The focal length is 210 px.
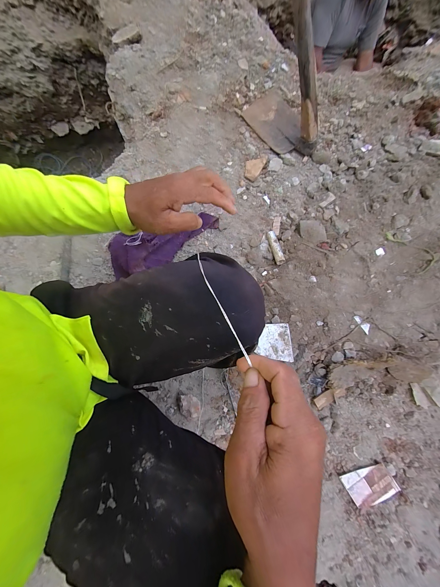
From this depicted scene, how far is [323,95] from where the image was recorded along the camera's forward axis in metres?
0.746

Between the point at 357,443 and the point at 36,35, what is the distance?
6.804 feet

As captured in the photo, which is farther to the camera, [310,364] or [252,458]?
[310,364]

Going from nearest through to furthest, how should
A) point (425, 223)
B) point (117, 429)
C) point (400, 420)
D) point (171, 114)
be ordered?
point (117, 429) → point (400, 420) → point (425, 223) → point (171, 114)

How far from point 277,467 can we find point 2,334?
23.0 centimetres

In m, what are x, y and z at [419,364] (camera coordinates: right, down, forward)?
(0.500, 0.177, 0.538)

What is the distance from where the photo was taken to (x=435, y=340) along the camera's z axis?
22.67 inches

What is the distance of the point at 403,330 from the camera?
58.9 cm

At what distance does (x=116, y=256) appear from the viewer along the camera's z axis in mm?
594

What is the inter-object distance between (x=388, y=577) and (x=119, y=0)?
200.9 centimetres

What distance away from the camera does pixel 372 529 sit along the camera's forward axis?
512mm

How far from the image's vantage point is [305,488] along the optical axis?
132mm

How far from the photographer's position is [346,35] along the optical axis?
1.120 metres

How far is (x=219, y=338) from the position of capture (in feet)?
0.812

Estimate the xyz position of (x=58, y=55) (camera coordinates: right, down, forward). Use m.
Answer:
(-0.820, -1.210, 1.089)

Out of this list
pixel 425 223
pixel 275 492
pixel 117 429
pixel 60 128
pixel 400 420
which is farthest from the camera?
pixel 60 128

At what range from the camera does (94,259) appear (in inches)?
24.88

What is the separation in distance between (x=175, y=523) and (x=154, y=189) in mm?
350

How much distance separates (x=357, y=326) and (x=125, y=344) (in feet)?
1.932

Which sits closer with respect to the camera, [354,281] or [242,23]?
[354,281]

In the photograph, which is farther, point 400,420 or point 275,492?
point 400,420

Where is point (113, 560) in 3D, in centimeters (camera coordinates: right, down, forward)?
(-9.8, 24.6, 19.8)
